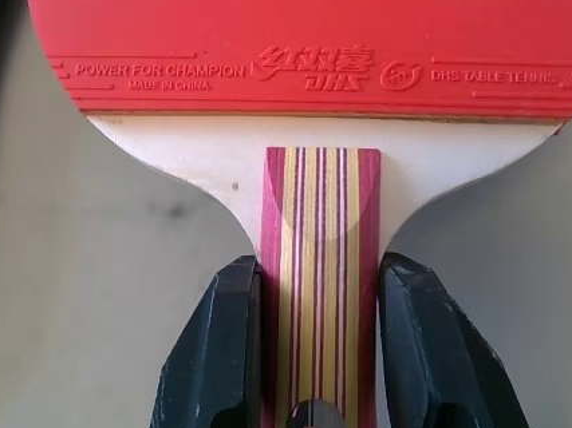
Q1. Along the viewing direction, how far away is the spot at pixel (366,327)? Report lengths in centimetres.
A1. 11.6 centimetres

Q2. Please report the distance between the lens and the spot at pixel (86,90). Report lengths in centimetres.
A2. 13.3 centimetres

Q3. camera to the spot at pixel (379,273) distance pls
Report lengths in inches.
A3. 4.7 inches

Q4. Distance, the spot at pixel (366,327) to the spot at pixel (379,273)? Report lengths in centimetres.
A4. 1.3 centimetres

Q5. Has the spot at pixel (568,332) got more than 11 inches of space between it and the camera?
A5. No

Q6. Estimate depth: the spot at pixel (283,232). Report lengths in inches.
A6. 4.7 inches

